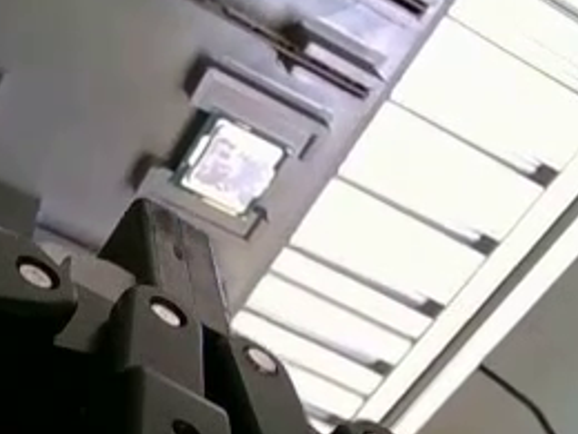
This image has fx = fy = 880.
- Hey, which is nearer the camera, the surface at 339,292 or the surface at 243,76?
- The surface at 243,76.
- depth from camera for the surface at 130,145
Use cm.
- Approx. 36.6 cm.
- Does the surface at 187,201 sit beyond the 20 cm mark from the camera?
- Yes.
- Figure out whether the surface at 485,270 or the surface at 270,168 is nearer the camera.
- The surface at 270,168.
